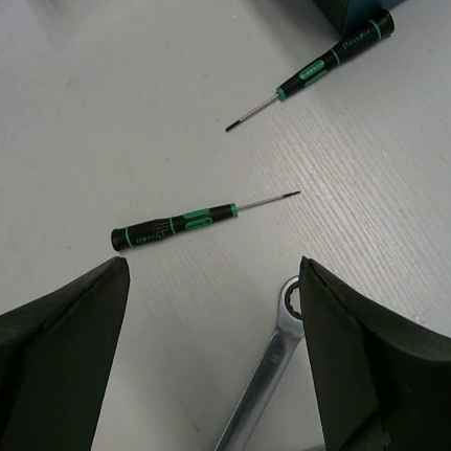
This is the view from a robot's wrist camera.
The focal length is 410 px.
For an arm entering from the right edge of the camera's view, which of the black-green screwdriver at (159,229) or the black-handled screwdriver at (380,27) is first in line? The black-handled screwdriver.
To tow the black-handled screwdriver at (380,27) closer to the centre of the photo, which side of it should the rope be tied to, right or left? Left.
